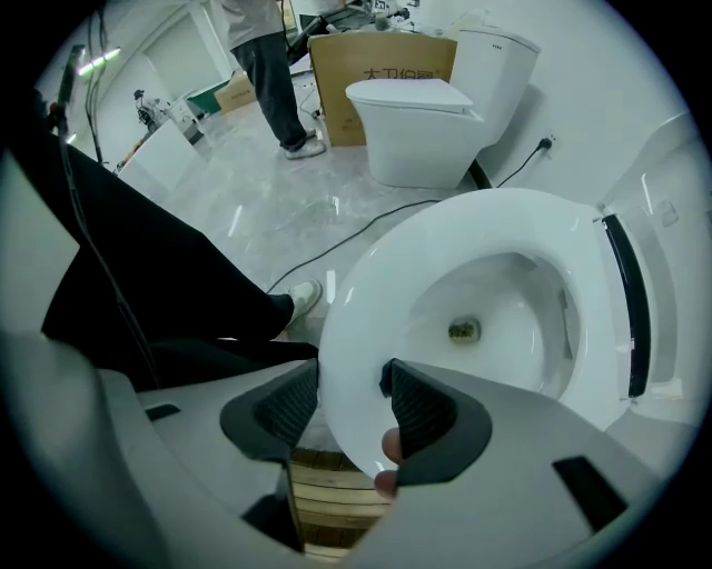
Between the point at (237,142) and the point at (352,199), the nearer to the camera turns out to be the point at (352,199).
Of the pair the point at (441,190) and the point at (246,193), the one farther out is the point at (246,193).
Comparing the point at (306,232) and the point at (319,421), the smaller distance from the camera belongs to the point at (319,421).
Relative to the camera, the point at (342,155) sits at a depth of 33.1 inches.
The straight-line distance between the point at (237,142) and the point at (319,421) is 81.8 inches.
